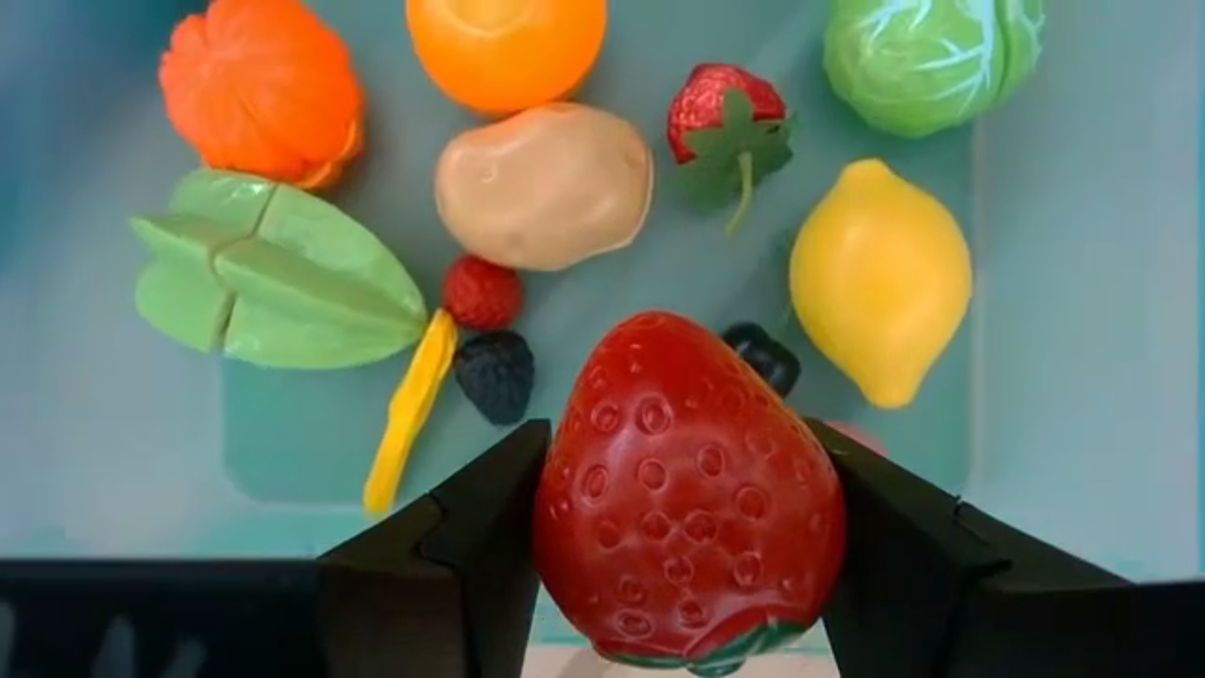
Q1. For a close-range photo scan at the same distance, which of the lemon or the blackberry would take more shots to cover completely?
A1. the lemon

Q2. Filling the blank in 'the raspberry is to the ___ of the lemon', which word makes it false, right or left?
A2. right

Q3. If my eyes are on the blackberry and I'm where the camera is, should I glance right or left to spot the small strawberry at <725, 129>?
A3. right

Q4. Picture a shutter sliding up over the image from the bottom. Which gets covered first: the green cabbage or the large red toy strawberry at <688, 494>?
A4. the large red toy strawberry

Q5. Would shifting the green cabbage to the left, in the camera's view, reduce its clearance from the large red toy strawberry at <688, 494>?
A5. yes

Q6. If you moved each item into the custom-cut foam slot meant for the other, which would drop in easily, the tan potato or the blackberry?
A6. the blackberry

